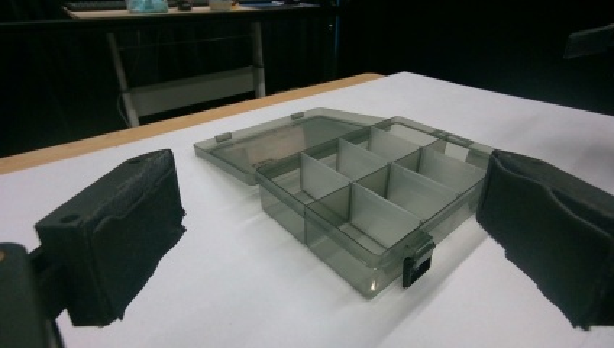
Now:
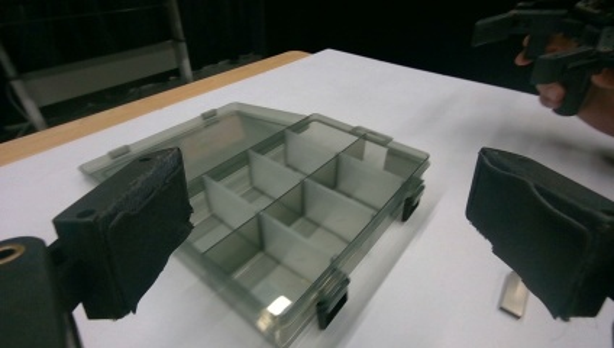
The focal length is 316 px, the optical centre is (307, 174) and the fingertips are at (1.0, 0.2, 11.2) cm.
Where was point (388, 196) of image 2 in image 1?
[472, 183]
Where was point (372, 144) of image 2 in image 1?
[454, 145]
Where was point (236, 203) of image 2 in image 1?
[330, 176]
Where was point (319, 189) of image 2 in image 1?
[405, 171]
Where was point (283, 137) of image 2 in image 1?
[368, 132]
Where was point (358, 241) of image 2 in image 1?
[444, 214]
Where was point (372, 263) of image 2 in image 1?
[453, 245]
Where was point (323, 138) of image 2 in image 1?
[406, 136]
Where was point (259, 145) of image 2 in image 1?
[347, 136]
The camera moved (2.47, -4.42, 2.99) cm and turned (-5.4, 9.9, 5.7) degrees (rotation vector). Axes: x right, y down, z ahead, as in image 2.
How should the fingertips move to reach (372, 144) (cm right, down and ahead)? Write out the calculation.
In image 1: (454, 145)
Lens distortion: small
Corrected for the turn = (454, 145) rotated by (5.4, -9.9, -5.7) degrees = (389, 106)
Shift in y = 106 − 144 = -38 px
Pixels from centre = 106 − 174 = -68 px
Depth = (focal length × move down − pixels from centre × move ahead) ÷ shift = (316 × (-4.42) − (-68) × 2.99) ÷ (-38) = (-1396.72 − (-203.32)) ÷ (-38) = -1193.4 ÷ (-38) = 31.4 cm
Right of the camera = (x − centre x) × depth ÷ focal length = (372 − 307) × 31.4 ÷ 316 = 6.5 cm
Down from the camera = (y − centre y) × depth ÷ focal length = (144 − 174) × 31.4 ÷ 316 = -3.0 cm
From the fingertips = (right, down, depth) − fingertips = (6.5, -3.0, 31.4) − (1.0, 0.2, 11.2) = (5.5, -3.2, 20.2) cm
Between the fingers? no
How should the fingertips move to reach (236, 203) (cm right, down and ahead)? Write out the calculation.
In image 1: (330, 176)
Lens distortion: small
Corrected for the turn = (330, 176) rotated by (5.4, -9.9, -5.7) degrees = (274, 147)
Shift in y = 147 − 203 = -56 px
Pixels from centre = 147 − 174 = -27 px
Depth = (focal length × move down − pixels from centre × move ahead) ÷ shift = (316 × (-4.42) − (-27) × 2.99) ÷ (-56) = (-1396.72 − (-80.73)) ÷ (-56) = -1315.99 ÷ (-56) = 23.5 cm
Right of the camera = (x − centre x) × depth ÷ focal length = (236 − 307) × 23.5 ÷ 316 = -5.3 cm
Down from the camera = (y − centre y) × depth ÷ focal length = (203 − 174) × 23.5 ÷ 316 = 2.2 cm
From the fingertips = (right, down, depth) − fingertips = (-5.3, 2.2, 23.5) − (1.0, 0.2, 11.2) = (-6.3, 2.0, 12.3) cm
Between the fingers? no
